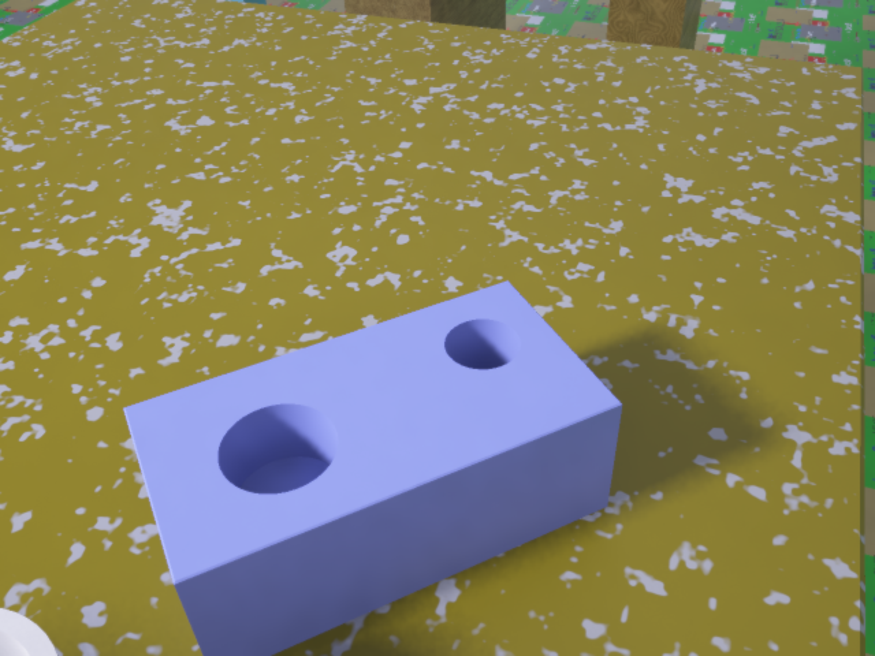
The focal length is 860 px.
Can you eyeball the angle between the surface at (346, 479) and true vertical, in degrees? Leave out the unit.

90

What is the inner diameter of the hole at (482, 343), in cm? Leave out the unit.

2.5

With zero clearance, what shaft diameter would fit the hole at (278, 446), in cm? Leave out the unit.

3.5

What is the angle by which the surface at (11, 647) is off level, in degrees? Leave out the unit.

87

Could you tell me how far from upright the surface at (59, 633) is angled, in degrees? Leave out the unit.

90

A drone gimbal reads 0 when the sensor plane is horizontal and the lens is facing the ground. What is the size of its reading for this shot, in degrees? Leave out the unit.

50

